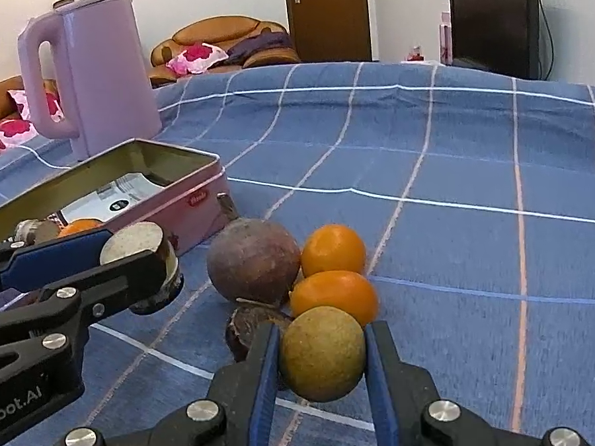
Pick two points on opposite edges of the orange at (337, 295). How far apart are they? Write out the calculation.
Real size ≈ 3.9 cm
Opposite edges: (293, 290), (377, 301)
Apparent size = √((377 - 293)² + (301 - 290)²) = 85 px
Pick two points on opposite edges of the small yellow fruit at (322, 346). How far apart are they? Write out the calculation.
Real size ≈ 2.8 cm
Opposite edges: (322, 306), (322, 402)
Apparent size = 402 - 306 = 96 px
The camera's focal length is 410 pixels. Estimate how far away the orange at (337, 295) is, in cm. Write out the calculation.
Depth = focal length · real size / apparent size = 410 · 3.9 / 85 = 18.8 cm
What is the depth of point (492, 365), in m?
0.17
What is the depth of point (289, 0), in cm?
387.1
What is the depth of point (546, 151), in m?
0.34
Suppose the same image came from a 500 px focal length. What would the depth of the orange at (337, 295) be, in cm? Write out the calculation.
Depth = focal length · real size / apparent size = 500 · 3.9 / 85 = 22.9 cm
